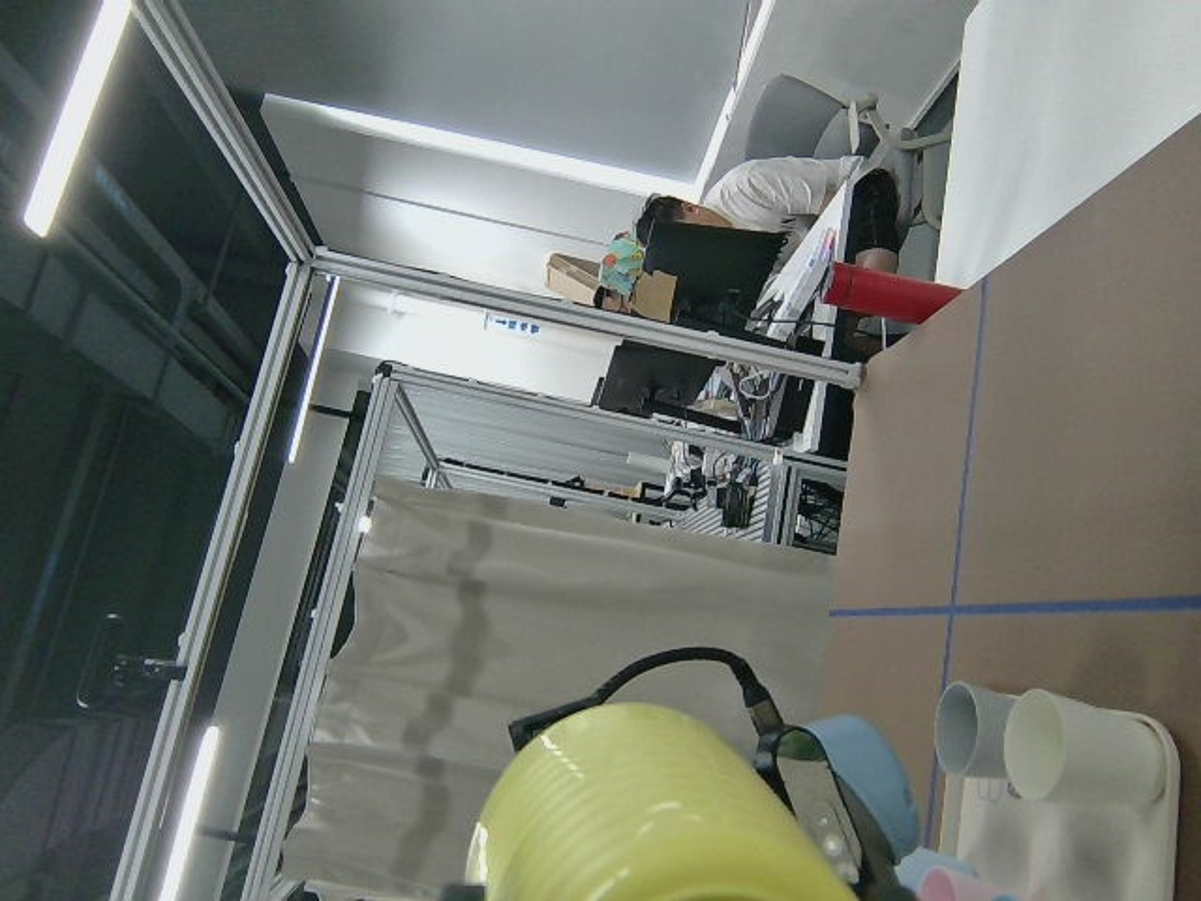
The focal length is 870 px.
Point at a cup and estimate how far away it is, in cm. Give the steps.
Position in the image: (1070, 749)
Opposite edges: (1082, 800), (1087, 704)
Apparent span = √((1087 − 1082)² + (800 − 704)²) = 96 px
True span ≈ 6.6 cm
Depth = focal length × true span / apparent span = 870 × 6.6 / 96 = 59.8 cm
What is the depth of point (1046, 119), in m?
1.171
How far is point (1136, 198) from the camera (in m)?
0.766
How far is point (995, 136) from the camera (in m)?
1.319
